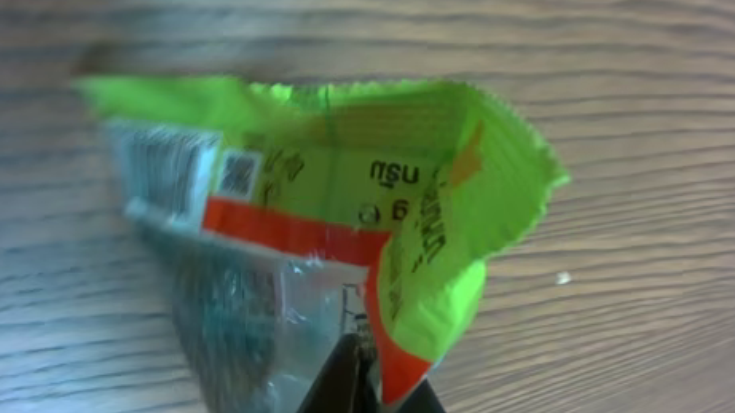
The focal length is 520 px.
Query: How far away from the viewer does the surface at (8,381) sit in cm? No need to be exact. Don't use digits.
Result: fifteen centimetres
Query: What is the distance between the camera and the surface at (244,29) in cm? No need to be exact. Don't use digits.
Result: fifteen centimetres
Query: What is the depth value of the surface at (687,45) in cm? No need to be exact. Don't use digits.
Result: twenty-six centimetres
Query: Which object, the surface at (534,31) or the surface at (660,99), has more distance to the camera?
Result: the surface at (660,99)
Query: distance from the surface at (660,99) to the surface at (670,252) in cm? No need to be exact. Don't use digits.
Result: ten centimetres
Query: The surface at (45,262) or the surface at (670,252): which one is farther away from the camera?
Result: the surface at (670,252)
